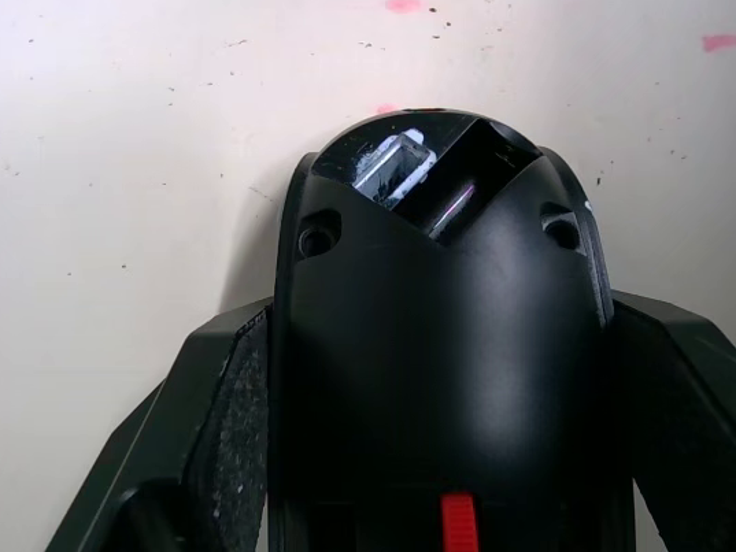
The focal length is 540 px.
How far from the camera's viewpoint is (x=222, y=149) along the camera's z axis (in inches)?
4.80

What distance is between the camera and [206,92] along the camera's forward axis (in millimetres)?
128

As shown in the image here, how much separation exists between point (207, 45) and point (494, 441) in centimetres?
11.4

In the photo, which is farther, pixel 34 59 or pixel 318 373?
pixel 34 59

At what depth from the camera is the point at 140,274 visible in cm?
11.2

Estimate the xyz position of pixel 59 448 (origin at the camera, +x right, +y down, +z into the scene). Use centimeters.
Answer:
(-5.6, 3.1, 9.9)

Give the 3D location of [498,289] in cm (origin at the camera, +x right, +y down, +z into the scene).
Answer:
(2.0, 0.2, 8.3)

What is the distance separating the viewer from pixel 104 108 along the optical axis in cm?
12.7

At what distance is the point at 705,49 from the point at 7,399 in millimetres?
170

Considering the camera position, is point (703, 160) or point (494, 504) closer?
point (494, 504)

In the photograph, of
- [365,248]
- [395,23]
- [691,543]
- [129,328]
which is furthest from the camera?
[395,23]

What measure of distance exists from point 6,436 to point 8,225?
0.045 meters

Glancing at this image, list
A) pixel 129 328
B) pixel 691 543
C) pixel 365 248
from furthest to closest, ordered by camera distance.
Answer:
pixel 129 328 > pixel 365 248 > pixel 691 543

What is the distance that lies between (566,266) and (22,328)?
104 mm

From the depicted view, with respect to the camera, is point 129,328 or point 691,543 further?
point 129,328

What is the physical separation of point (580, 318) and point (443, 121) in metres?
0.045

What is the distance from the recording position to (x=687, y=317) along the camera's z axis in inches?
2.95

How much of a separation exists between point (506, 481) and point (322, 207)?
0.167ft

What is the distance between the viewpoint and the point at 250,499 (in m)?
0.073

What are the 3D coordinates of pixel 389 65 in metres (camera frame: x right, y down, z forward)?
(0.005, -0.051, 0.129)

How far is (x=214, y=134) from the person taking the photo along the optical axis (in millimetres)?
123

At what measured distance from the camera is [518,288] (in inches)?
3.29

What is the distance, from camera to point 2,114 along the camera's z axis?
128 mm
